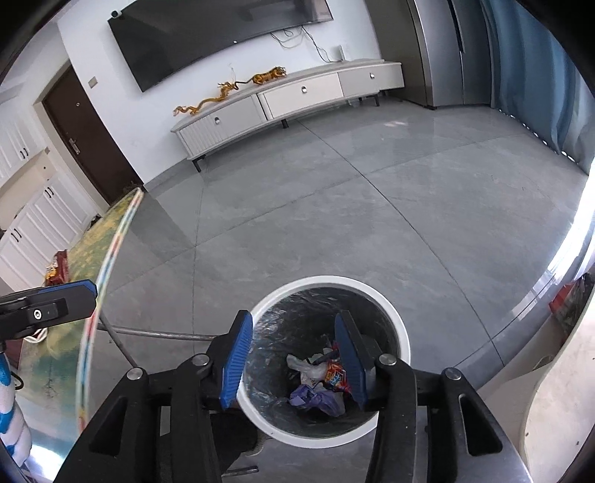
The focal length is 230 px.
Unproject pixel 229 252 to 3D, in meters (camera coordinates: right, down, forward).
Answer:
(-0.252, -0.024, 0.871)

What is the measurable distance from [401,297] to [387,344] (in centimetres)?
30.7

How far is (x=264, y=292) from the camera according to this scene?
70.7 cm

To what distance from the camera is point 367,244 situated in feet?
2.315

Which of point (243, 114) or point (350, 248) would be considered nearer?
point (350, 248)

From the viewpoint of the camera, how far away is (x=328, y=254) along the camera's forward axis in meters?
0.728

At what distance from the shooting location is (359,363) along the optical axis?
0.078 metres

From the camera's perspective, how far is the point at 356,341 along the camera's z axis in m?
0.089

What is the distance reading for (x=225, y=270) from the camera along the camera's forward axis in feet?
2.684

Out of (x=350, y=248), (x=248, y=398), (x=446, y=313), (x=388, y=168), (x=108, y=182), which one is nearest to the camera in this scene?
(x=248, y=398)

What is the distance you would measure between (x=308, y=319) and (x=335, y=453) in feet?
1.163

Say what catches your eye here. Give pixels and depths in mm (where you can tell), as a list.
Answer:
- red snack bag (336,373): 366 mm
- round white-rimmed trash bin (399,327): 276 mm
- brown snack bag (59,266)

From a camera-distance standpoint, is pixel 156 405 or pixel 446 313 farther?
pixel 446 313

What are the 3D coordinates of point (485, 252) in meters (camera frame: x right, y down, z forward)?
(0.623, -0.022, 0.549)

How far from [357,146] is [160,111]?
153.1cm

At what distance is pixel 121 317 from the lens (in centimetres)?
85.0

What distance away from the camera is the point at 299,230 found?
2.721ft

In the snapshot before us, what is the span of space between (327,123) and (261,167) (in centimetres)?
64.6
